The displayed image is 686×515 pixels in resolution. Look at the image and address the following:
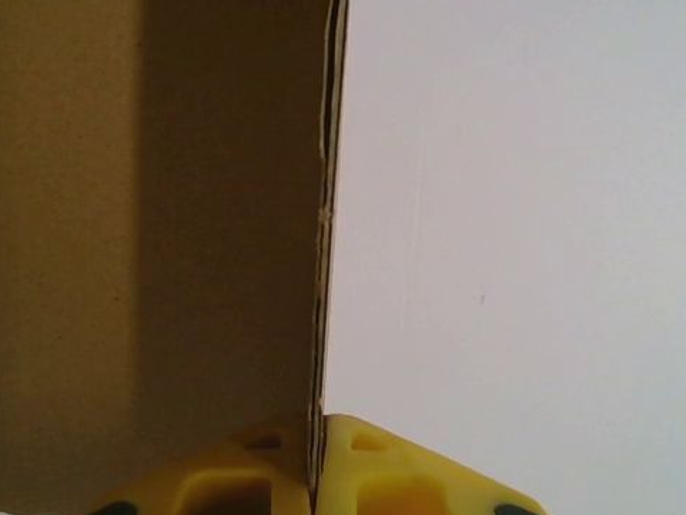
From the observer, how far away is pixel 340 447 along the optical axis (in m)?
0.08

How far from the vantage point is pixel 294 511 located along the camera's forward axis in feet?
0.21

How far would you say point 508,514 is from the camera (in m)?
0.06

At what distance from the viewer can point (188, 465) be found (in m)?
0.07

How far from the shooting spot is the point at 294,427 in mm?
86

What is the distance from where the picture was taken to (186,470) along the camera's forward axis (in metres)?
0.07

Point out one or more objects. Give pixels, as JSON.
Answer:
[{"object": "upright cardboard panel", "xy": [69, 180]}]

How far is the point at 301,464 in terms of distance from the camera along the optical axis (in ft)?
0.24

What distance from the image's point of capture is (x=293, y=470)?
0.07 meters
